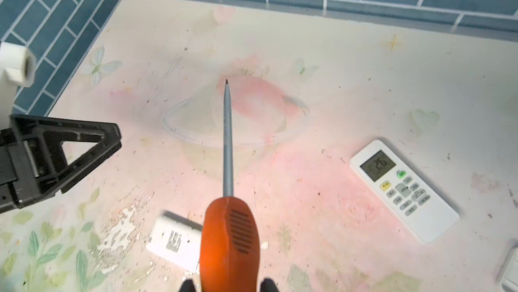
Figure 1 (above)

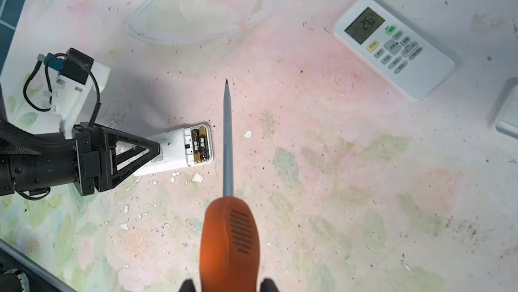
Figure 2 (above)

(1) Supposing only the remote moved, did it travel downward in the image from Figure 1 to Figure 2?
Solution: No.
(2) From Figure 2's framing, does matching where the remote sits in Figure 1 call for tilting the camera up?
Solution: Yes.
